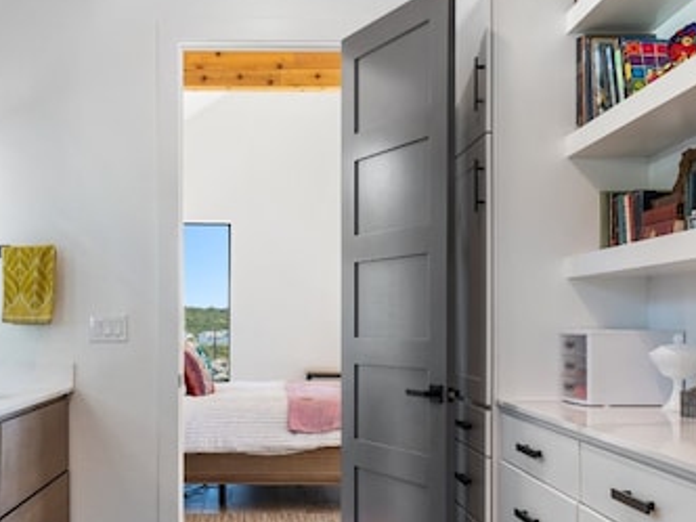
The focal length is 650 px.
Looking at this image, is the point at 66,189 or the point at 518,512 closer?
the point at 518,512

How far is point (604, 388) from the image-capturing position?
7.44ft

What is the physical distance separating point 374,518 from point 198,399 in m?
1.77

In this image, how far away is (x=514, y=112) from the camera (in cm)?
255

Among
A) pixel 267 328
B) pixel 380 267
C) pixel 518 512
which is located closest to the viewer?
pixel 518 512

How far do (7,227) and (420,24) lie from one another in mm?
1915

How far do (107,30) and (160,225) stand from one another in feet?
2.95

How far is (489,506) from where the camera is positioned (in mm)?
2391

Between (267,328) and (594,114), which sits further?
(267,328)

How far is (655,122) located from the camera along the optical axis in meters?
2.18

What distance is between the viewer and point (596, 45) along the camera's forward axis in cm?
250

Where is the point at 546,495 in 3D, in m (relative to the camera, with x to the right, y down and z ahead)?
(0.60, 0.72, 2.03)

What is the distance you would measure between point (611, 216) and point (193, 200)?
16.3ft

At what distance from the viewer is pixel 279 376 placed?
6614 millimetres

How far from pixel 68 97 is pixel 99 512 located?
6.04ft

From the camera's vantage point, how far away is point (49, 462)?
2415 mm

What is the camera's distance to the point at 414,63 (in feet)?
8.45

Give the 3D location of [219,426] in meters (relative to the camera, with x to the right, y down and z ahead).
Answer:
(-0.80, 1.02, 3.85)

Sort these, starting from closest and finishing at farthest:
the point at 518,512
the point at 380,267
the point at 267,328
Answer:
the point at 518,512
the point at 380,267
the point at 267,328

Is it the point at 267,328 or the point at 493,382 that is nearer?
the point at 493,382

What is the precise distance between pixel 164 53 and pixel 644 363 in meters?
2.27

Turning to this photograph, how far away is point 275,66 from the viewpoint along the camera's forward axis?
400 centimetres

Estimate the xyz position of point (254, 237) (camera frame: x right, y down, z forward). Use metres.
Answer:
(-1.00, -0.23, 6.79)
